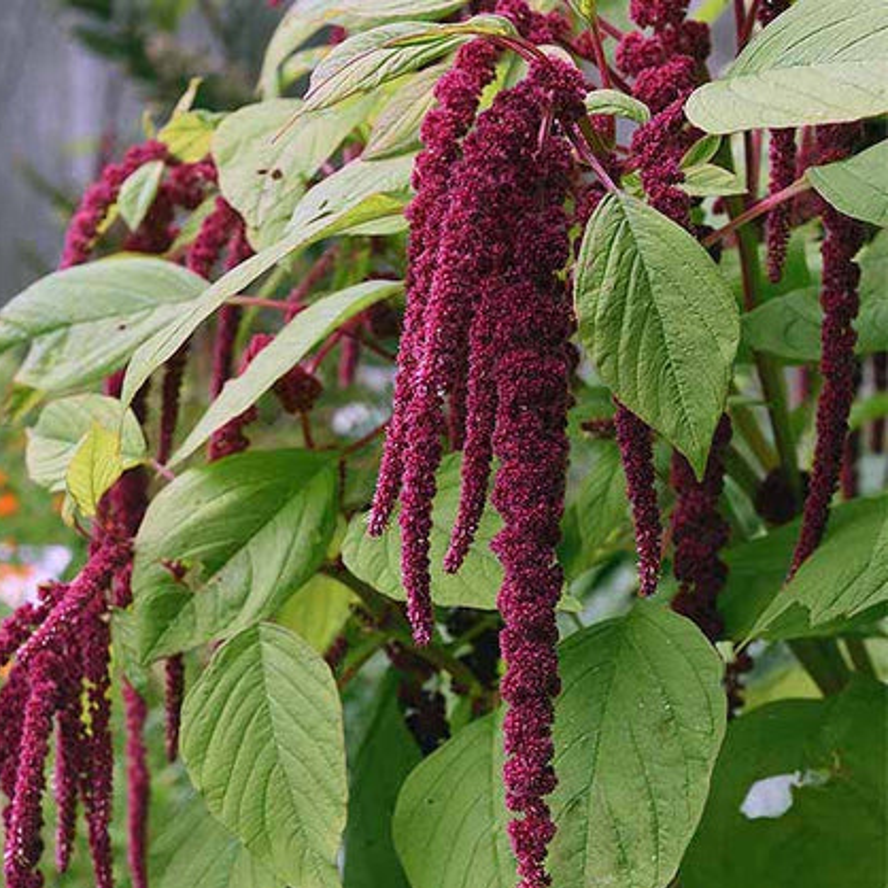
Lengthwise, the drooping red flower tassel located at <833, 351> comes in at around 0.21 metres.
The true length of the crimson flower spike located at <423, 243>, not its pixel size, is 0.22 metres.
